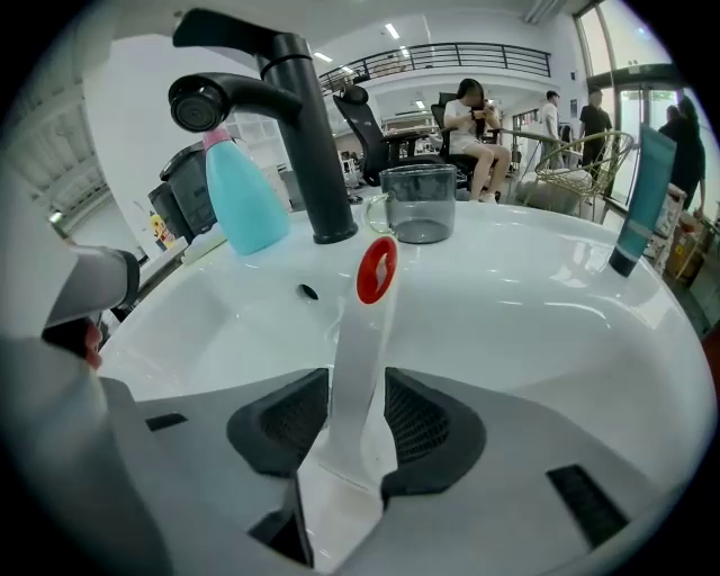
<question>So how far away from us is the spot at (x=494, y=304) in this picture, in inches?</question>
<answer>approximately 3.2 in</answer>
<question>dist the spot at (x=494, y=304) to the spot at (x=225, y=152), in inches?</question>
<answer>approximately 10.5 in</answer>
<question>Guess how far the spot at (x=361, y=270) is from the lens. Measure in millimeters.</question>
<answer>approximately 97 mm</answer>
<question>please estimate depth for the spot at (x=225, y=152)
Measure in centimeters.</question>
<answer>approximately 12.2 cm</answer>
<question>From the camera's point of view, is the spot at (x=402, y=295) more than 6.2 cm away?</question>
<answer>yes</answer>
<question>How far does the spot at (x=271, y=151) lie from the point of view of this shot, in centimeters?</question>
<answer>approximately 217.8 cm</answer>
